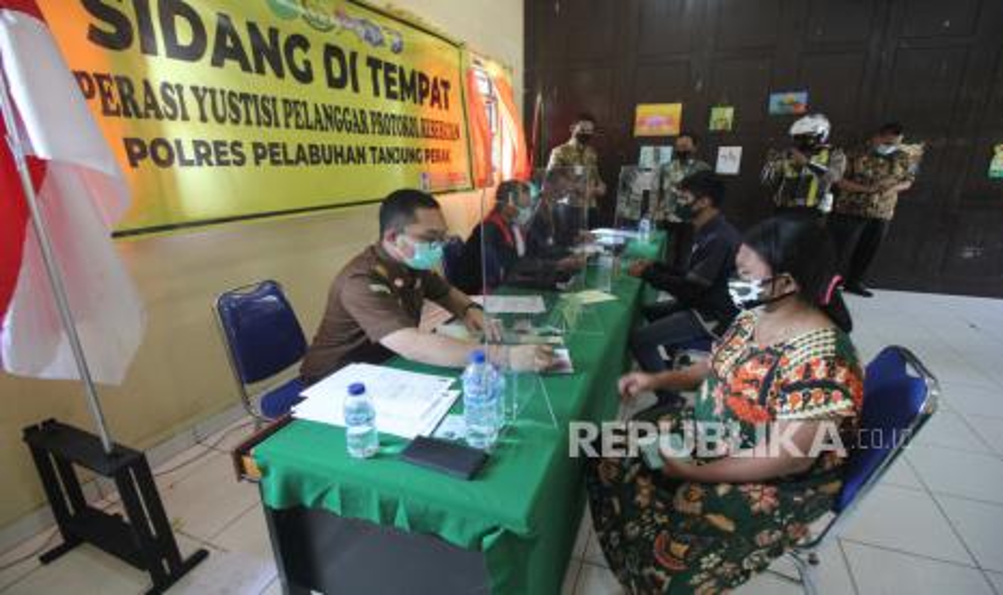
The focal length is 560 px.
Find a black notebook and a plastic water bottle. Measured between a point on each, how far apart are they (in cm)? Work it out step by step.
Black notebook: pixel (445, 455), depth ≈ 109.4 cm
Plastic water bottle: pixel (479, 402), depth ≈ 115.8 cm
Offset across the image ≈ 11.5 cm
Depth offset = 115.8 − 109.4 = 6.4 cm
Straight-line distance = √(offset across the image² + depth offset²) = √(11.5² + 6.4²) = 13.2 cm
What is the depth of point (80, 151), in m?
1.348
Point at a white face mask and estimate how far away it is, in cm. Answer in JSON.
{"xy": [753, 292], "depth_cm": 131.7}
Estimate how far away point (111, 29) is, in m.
1.698
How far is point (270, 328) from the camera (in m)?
1.836
